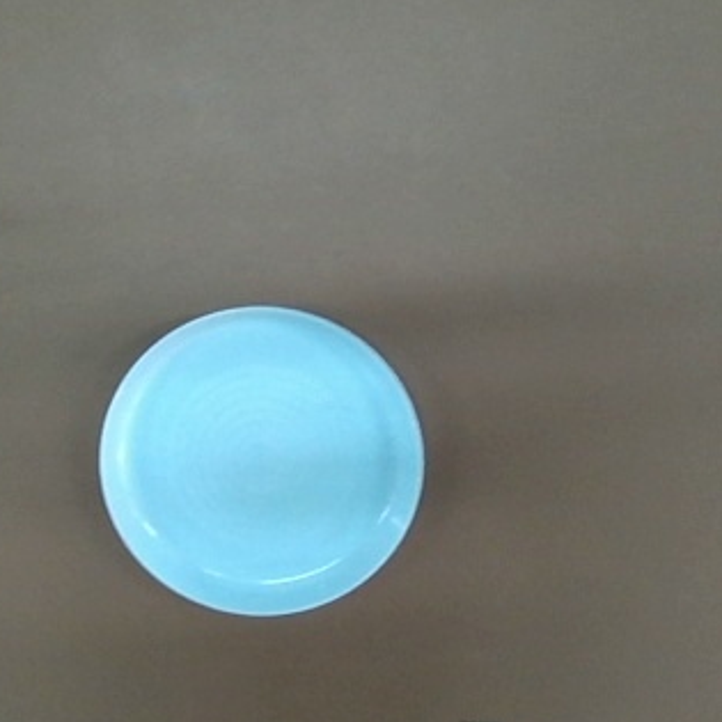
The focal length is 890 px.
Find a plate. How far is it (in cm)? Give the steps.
Pixel: (262, 436)
Edges: (99, 461), (422, 461)
Size in pixels = 422 - 99 = 323 px
Real size ≈ 18.9 cm
Depth = focal length × real size / size in pixels = 890 × 18.9 / 323 = 52.1 cm
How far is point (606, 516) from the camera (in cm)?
53.2
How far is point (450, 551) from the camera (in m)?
0.543
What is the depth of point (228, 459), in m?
0.532
